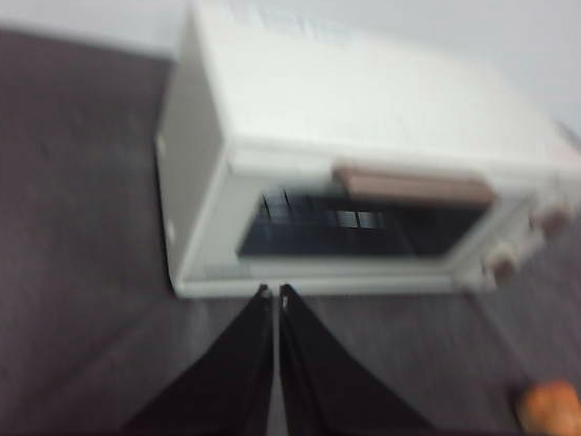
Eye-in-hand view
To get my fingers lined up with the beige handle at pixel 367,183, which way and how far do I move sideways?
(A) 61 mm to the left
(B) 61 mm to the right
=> (B)
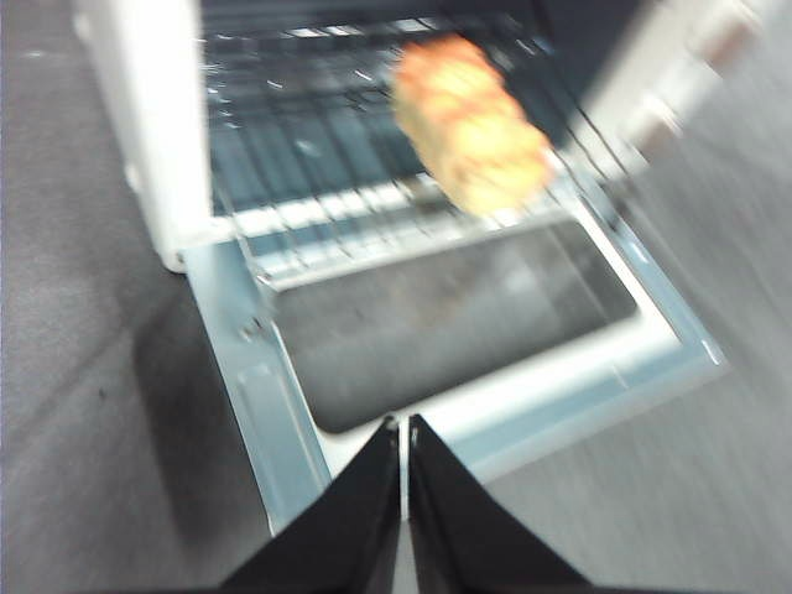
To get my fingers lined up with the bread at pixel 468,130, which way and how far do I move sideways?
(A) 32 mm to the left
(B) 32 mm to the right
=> (B)
